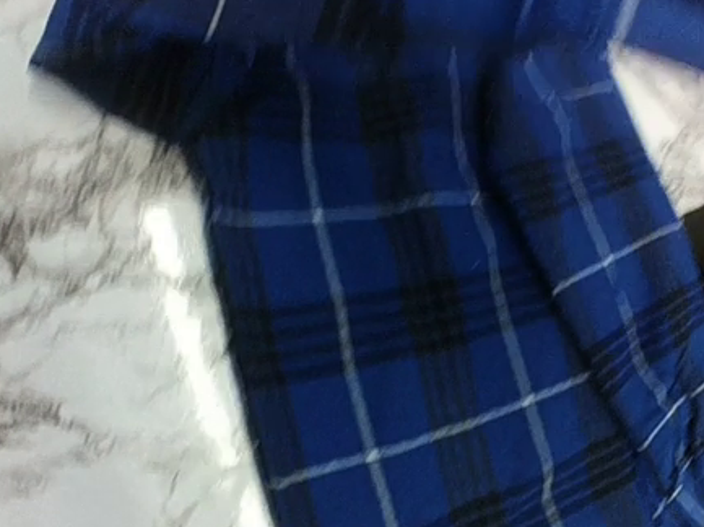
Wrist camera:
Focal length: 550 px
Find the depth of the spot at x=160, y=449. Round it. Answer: Around 23 centimetres.
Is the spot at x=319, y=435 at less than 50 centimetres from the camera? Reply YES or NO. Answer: YES.
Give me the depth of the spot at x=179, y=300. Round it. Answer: 26 centimetres from the camera.
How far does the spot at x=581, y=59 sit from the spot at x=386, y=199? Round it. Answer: Close to 23 centimetres.
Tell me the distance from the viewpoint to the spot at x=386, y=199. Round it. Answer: Roughly 31 centimetres from the viewpoint.
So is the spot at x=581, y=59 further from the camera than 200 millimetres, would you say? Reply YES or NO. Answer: YES.
